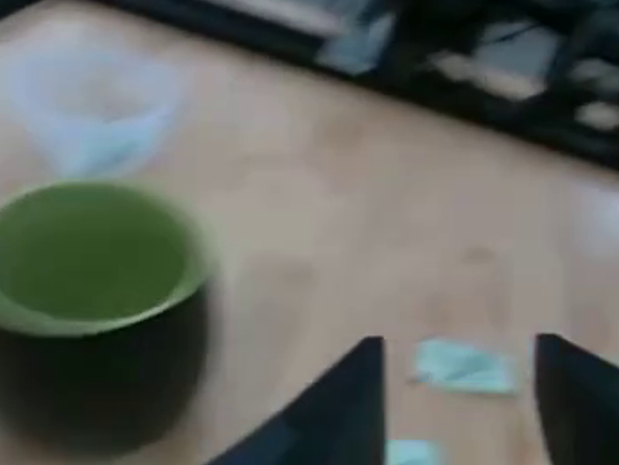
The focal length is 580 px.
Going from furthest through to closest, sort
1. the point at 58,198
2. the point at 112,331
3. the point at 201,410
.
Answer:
the point at 201,410
the point at 58,198
the point at 112,331

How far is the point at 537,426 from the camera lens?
331mm

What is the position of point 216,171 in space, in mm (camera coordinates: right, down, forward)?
(-70, -47, 468)

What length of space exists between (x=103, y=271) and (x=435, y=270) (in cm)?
23.3

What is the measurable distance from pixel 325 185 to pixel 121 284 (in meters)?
0.224

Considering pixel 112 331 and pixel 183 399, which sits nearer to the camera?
pixel 112 331

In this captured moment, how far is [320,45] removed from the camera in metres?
0.646

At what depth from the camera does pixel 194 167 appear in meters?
0.466

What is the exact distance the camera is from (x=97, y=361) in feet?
0.721

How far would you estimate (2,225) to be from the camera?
0.247 metres

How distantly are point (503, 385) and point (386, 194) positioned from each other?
0.640ft

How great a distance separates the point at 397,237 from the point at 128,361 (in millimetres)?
260

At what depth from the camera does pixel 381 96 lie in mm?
617

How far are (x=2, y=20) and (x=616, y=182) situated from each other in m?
0.615

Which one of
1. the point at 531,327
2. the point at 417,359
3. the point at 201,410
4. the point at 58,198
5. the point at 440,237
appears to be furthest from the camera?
the point at 440,237

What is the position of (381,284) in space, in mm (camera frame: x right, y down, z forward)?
(51, 36, 403)

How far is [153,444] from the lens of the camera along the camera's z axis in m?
0.290

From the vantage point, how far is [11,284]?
245 mm

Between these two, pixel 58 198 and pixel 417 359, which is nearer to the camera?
pixel 58 198

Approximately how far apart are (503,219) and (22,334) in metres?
0.386

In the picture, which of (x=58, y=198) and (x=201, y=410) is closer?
(x=58, y=198)

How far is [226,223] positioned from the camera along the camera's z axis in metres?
0.424

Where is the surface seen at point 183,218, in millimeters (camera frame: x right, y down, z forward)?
(-53, -6, 264)
